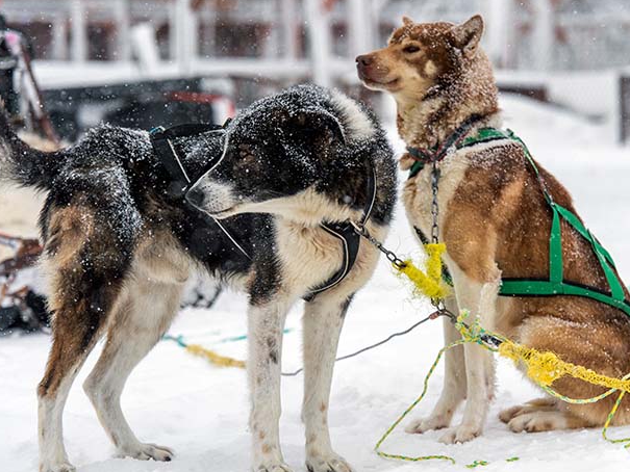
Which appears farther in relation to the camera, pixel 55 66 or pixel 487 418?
pixel 55 66

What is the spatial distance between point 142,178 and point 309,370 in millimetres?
929

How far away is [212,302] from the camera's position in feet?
19.1

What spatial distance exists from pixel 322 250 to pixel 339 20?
18590 mm

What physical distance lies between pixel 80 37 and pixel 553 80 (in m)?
9.77

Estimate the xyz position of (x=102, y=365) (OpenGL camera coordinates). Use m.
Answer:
(-0.83, -0.51, -3.67)

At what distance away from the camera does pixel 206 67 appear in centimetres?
1813

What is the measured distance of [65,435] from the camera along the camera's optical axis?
3790 mm

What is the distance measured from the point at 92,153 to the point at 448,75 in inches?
54.6

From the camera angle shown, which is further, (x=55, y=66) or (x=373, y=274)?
(x=55, y=66)

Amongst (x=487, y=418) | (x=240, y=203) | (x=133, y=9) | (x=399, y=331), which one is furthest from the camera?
(x=133, y=9)

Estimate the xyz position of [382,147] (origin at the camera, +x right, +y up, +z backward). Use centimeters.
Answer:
(25, 32, -337)

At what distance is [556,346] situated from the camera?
134 inches

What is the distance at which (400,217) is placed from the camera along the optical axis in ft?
23.6

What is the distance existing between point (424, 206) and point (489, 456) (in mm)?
986

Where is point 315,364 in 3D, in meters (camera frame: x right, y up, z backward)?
(0.00, -0.47, -3.39)

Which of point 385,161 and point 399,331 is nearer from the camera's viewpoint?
point 385,161

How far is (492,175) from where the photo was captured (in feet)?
11.7

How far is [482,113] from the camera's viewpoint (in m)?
3.64

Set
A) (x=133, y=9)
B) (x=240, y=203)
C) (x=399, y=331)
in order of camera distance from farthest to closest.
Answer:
(x=133, y=9)
(x=399, y=331)
(x=240, y=203)

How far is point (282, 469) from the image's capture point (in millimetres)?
3179

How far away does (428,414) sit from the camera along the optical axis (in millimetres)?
3944

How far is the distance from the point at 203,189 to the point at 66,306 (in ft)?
2.22
